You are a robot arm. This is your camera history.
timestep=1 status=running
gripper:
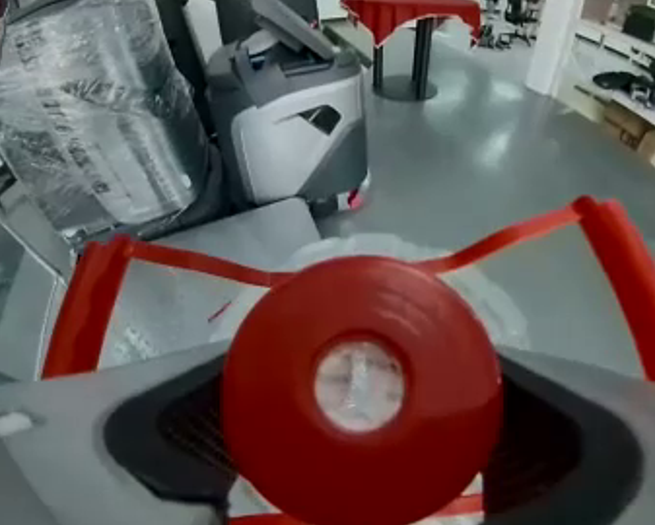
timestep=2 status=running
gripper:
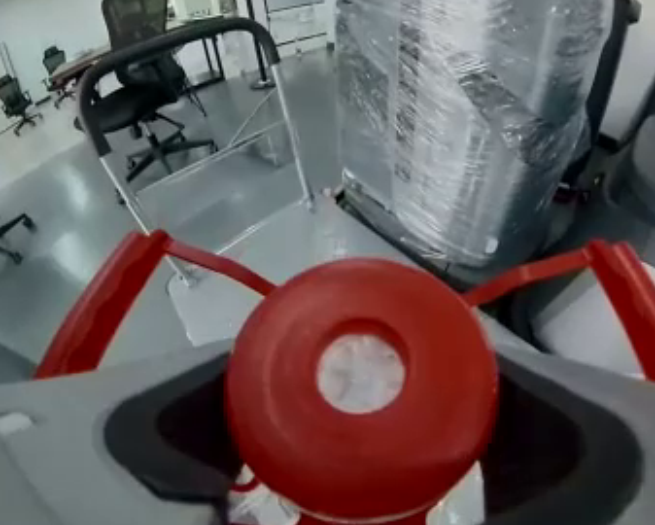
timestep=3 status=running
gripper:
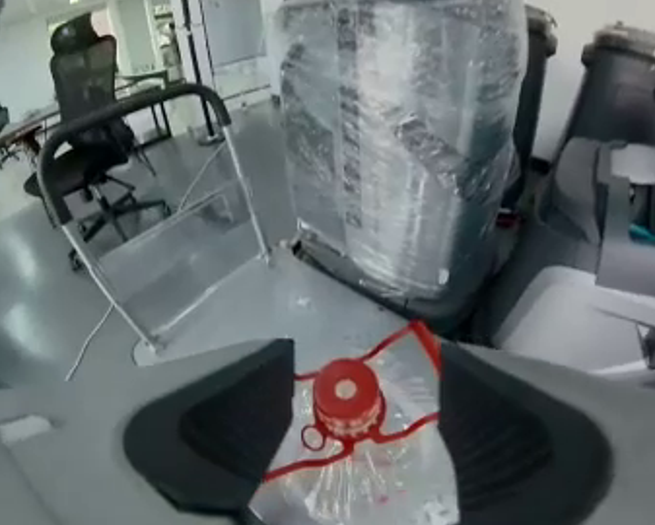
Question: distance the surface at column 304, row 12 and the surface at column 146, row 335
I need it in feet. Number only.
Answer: 3.2

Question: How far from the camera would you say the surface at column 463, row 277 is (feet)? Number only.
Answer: 2.8

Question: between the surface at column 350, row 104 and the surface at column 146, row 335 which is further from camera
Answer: surface at column 146, row 335

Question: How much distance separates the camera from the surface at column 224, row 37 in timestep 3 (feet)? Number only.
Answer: 8.8

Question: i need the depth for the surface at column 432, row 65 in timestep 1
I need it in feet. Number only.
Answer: 7.9

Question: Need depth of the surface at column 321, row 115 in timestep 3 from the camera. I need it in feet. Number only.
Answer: 2.3

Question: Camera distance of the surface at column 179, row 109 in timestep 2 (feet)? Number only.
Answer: 7.2

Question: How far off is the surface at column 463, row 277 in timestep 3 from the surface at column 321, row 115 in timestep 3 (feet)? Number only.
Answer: 2.1

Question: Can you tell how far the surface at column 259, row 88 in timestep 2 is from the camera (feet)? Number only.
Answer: 7.5

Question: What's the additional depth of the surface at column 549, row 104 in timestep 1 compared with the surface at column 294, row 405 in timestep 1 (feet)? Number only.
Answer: 5.7

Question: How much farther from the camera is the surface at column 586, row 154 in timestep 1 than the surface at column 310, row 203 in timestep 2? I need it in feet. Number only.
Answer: 1.3

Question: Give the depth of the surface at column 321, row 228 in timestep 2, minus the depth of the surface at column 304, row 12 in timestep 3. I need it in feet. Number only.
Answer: 1.5

